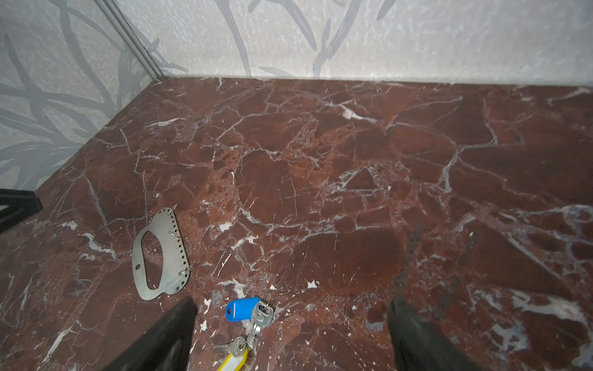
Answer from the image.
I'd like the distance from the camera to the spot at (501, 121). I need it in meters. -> 0.32 m
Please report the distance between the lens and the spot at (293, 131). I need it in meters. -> 0.41 m
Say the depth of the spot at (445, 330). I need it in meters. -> 0.21 m
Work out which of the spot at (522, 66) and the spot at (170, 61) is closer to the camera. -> the spot at (522, 66)
